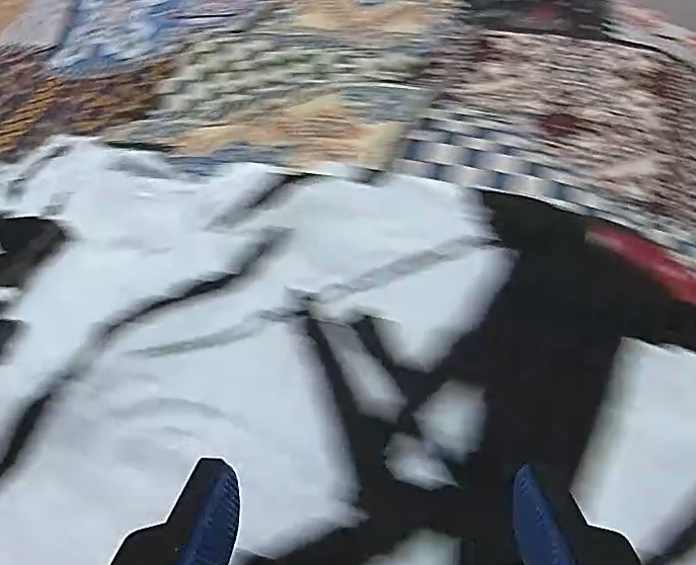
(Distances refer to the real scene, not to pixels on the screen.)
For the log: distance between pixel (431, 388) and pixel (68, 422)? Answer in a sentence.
A straight line from pixel (431, 388) to pixel (68, 422) would be 5.0 inches long.

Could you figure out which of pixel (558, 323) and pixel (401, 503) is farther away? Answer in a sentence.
For pixel (558, 323) versus pixel (401, 503), the deeper object is pixel (558, 323).

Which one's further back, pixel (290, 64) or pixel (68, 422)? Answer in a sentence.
Comparing pixel (68, 422) and pixel (290, 64), the more distant object is pixel (290, 64).

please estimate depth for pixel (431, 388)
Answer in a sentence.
Relative to the camera, pixel (431, 388) sits at a depth of 7.8 inches.

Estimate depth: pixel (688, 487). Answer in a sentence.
Pixel (688, 487) sits 6.9 inches from the camera.

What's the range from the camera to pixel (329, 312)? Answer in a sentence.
The depth of pixel (329, 312) is 8.7 inches.

